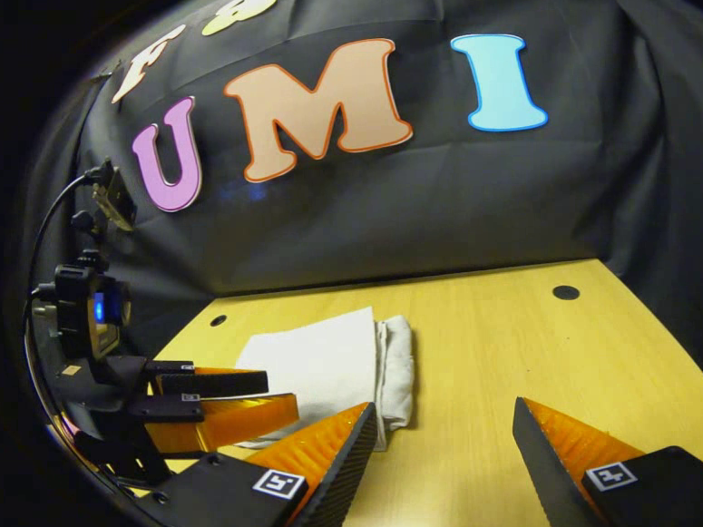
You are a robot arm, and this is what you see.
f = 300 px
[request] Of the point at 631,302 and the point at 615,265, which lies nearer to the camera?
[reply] the point at 631,302
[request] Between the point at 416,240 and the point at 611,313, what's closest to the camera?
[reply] the point at 611,313
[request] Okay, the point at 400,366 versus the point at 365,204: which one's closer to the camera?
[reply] the point at 400,366
